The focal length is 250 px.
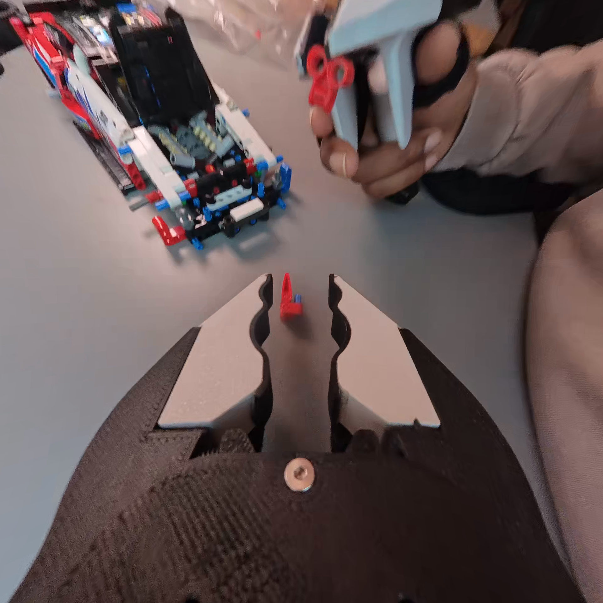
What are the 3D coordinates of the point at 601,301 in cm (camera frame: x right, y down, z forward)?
(20.8, 0.0, 17.5)

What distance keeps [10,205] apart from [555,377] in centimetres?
41.1

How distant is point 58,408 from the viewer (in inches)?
5.50

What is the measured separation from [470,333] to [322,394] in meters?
0.13

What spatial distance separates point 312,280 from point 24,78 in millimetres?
357

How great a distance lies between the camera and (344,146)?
13.5 cm

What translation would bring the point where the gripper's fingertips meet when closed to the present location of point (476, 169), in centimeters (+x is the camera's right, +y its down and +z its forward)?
(17.6, -11.8, 10.1)

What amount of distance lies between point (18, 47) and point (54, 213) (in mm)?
251

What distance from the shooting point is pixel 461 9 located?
120mm

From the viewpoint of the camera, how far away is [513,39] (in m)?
0.68

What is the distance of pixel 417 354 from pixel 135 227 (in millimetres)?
216

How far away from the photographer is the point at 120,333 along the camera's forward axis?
0.16 metres

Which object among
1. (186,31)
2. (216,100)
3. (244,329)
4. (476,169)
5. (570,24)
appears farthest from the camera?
(570,24)

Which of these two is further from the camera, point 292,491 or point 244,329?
point 244,329

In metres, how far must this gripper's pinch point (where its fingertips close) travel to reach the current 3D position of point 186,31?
0.18

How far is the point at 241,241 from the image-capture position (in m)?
0.21

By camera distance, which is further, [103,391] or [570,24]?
[570,24]

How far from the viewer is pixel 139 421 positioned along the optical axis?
0.207ft

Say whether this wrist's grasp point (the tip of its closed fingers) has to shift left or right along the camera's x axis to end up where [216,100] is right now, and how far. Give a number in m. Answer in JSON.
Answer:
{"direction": "left", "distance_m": 0.069}

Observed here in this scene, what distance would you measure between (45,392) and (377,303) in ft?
0.71

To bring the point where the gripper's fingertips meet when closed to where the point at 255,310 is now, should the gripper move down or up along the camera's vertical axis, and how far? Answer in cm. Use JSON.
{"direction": "down", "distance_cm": 1.8}

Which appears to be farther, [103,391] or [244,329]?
[103,391]

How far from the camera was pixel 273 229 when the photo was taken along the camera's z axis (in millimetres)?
216

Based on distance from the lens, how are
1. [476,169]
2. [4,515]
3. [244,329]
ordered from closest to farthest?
[244,329]
[4,515]
[476,169]

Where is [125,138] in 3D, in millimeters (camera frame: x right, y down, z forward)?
(-125, -116, 179)

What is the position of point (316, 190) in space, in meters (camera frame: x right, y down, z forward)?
(0.014, -0.107, 0.243)

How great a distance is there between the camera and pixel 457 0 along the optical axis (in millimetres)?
114
